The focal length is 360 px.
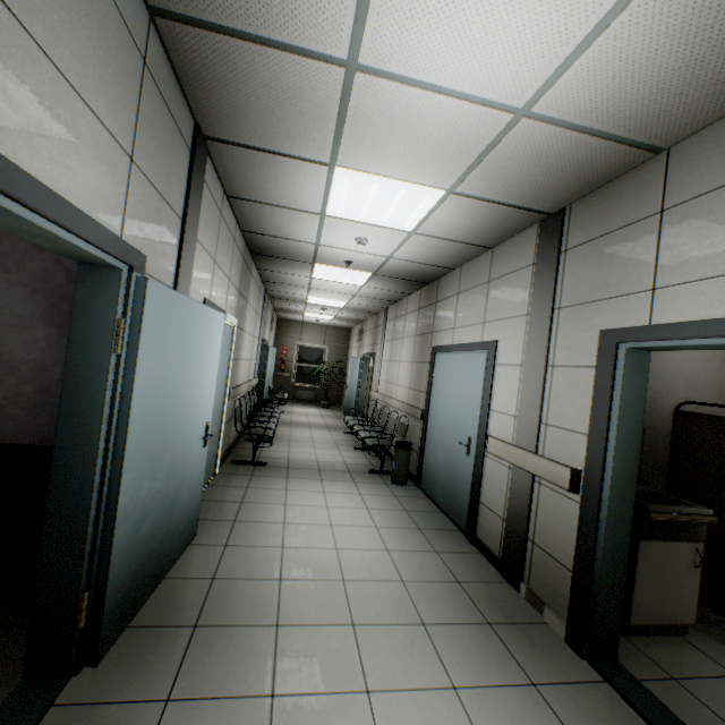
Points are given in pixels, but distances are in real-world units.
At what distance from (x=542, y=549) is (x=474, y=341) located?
2.33 m

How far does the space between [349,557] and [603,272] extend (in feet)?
10.3

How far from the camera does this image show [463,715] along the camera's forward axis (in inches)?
73.9

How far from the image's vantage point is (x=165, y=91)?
2055 mm

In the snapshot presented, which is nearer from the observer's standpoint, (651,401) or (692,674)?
(692,674)

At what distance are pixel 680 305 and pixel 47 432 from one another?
4.04 meters

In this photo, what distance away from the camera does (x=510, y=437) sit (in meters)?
3.47

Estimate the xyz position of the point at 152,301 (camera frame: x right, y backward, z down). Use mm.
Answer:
(-1139, -1965, -328)

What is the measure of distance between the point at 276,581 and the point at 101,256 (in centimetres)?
252

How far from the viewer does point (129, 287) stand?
1.85m

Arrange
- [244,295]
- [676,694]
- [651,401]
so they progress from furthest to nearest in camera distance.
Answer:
[244,295] > [651,401] > [676,694]

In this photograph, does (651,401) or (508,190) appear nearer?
(508,190)

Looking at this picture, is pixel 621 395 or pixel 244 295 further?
pixel 244 295

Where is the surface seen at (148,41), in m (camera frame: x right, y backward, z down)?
(-1.06, -1.80, -1.59)

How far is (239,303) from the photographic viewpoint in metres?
5.34

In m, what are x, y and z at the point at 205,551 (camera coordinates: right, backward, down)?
(-1.34, -3.11, 1.62)

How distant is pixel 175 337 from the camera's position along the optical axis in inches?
90.7

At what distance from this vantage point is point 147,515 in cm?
223

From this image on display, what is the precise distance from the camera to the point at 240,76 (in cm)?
207

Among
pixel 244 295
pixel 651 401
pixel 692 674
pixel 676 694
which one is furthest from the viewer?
pixel 244 295

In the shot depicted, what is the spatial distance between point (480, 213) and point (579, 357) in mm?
1594

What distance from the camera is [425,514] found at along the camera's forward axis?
14.8 ft

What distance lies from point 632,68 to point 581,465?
7.64 feet
